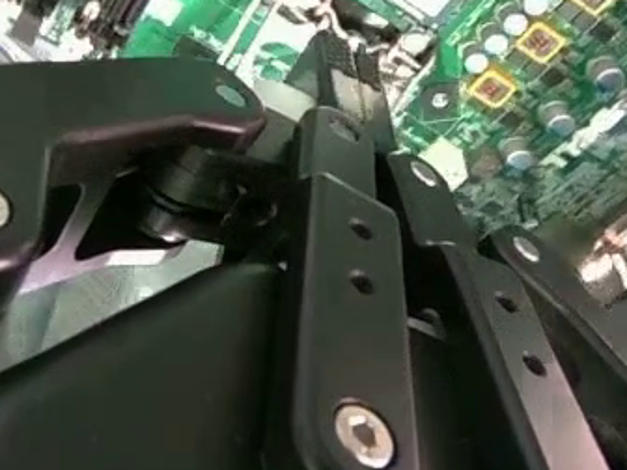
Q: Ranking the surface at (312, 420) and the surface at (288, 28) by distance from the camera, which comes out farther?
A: The surface at (288, 28)
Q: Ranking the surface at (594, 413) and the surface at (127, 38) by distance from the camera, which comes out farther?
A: The surface at (127, 38)
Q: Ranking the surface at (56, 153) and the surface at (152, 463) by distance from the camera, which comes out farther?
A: The surface at (56, 153)
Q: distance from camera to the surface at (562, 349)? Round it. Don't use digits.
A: Twelve centimetres
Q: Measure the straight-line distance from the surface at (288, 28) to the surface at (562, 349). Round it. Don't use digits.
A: Thirteen centimetres
